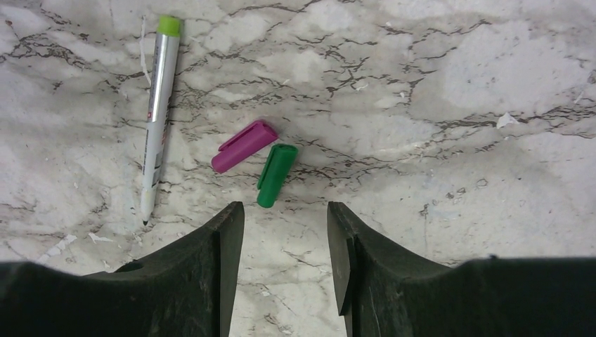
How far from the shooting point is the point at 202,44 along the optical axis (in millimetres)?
157

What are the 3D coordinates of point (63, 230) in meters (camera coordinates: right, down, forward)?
(-0.175, 0.045, 0.223)

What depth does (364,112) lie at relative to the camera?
0.539ft

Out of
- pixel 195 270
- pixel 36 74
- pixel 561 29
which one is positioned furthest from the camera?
pixel 36 74

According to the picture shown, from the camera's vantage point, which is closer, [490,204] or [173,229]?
[490,204]

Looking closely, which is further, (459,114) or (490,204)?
(490,204)

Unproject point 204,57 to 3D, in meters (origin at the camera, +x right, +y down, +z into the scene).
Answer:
(-0.050, -0.059, 0.159)

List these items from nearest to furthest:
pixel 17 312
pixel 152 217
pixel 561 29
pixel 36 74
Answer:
pixel 17 312 < pixel 561 29 < pixel 36 74 < pixel 152 217

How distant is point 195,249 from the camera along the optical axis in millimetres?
86

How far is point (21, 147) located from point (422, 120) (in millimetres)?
248

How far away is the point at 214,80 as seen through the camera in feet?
0.54

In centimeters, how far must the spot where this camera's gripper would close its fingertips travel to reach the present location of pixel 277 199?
4.5

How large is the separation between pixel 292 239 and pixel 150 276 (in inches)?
5.93

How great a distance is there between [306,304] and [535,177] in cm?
17.3

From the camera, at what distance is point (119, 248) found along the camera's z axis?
0.23 meters

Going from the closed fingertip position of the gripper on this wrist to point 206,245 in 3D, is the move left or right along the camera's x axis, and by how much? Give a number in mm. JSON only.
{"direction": "left", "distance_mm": 21}

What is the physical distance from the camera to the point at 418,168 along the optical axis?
17.6cm

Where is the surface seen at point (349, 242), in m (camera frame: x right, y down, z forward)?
(0.015, 0.022, 0.094)

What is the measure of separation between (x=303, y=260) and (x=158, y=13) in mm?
172

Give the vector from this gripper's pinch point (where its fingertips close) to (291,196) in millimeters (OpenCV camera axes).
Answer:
(1, -2, 43)

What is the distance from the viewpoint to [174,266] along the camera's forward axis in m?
0.07

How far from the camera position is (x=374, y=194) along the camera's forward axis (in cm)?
18.6

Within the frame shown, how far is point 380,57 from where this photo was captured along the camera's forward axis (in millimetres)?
151

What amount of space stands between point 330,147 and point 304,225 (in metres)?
0.06

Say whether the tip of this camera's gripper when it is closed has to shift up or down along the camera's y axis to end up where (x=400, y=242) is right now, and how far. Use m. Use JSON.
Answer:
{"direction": "down", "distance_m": 0.029}

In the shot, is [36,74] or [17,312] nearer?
[17,312]

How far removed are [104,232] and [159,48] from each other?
147 millimetres
